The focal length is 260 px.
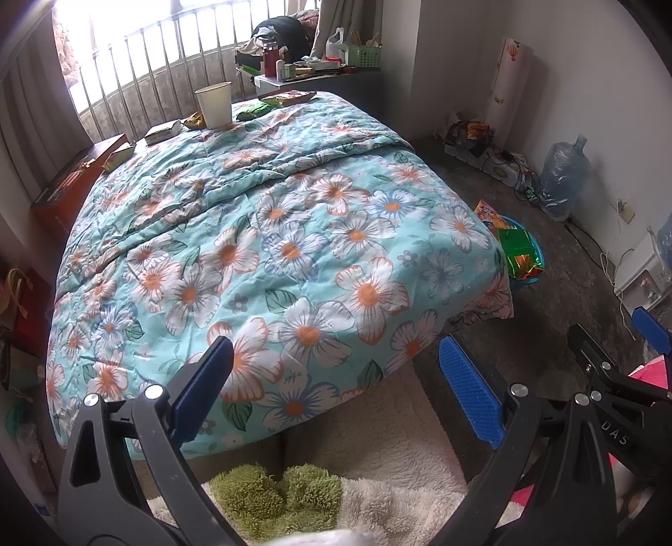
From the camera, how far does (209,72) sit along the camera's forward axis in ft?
5.024

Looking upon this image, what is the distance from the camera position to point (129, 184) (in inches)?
12.12

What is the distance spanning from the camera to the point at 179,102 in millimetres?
1581

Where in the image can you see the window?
(139, 25)

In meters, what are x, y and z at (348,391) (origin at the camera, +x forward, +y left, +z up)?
(0.202, -0.009, -0.106)

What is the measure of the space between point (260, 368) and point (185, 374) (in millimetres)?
108

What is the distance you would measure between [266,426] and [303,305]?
10.9cm

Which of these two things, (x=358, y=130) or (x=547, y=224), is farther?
(x=547, y=224)

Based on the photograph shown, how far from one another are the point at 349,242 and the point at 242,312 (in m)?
0.119

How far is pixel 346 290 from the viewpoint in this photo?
8.61 inches

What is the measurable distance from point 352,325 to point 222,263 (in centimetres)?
13.9

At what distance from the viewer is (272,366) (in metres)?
0.177

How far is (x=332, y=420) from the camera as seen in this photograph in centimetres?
22.2

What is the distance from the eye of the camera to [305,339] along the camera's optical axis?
0.624 feet

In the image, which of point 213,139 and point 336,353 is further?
point 213,139

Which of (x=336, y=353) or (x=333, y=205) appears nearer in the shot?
(x=336, y=353)

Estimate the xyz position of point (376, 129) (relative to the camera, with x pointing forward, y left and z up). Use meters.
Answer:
(0.385, -0.063, 0.230)

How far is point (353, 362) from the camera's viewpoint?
20.0 centimetres
